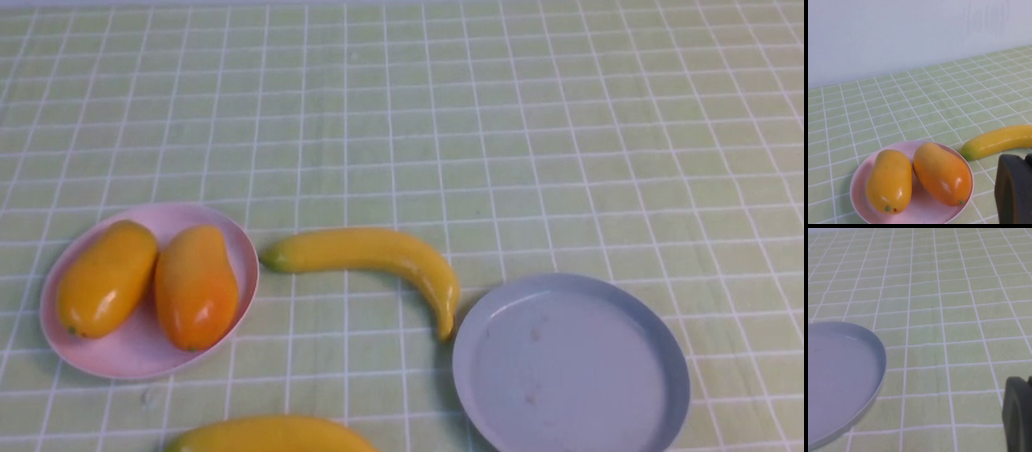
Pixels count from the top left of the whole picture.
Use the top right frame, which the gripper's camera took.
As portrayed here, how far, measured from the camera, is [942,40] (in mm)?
809

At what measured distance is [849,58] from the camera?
2.482ft

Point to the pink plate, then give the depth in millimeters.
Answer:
(918, 210), 406 millimeters

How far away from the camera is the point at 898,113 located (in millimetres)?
637

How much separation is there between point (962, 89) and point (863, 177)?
354 millimetres

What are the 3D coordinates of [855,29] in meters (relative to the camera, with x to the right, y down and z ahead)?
(-0.163, -0.211, 0.719)

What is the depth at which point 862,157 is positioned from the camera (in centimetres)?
51.7

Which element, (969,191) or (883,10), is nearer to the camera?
(969,191)

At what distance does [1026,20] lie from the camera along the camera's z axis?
0.85 meters

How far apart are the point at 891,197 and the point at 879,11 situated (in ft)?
1.66

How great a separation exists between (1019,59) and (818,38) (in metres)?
0.55

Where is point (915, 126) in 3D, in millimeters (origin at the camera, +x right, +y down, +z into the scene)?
(-10, 30, 588)

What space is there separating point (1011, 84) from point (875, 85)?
349mm

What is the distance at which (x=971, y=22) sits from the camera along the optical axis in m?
0.81

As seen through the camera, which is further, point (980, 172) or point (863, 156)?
point (863, 156)

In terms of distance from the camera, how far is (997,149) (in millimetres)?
481

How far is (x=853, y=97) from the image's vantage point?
717 millimetres

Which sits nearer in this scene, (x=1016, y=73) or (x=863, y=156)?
(x=863, y=156)
